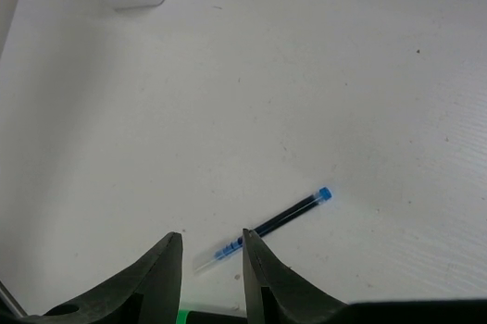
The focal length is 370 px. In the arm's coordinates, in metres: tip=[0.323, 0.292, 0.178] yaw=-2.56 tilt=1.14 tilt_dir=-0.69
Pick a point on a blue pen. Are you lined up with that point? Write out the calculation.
Blue pen: pixel (320, 195)
Going straight down, the gripper lands at: (326, 247)
Offset right in the image ≈ -0.001 m
Offset up in the image ≈ 0.039 m
Image right, in the arm's axes = (cos(yaw), sin(yaw)) = (cos(-2.56), sin(-2.56)) = (-0.836, -0.549)
Image up, in the arm's axes = (-sin(yaw), cos(yaw)) = (0.549, -0.836)
Move = offset right × image right + offset up × image up = -0.001 × (-0.836, -0.549) + 0.039 × (0.549, -0.836) = (0.022, -0.032) m
New position = tip + move = (0.323, 0.292) + (0.022, -0.032) = (0.345, 0.260) m
Length of the move = √(0.022² + (-0.032)²) = 0.039 m
Lined up (within 0.02 m)? 0.039 ≥ 0.02, so no
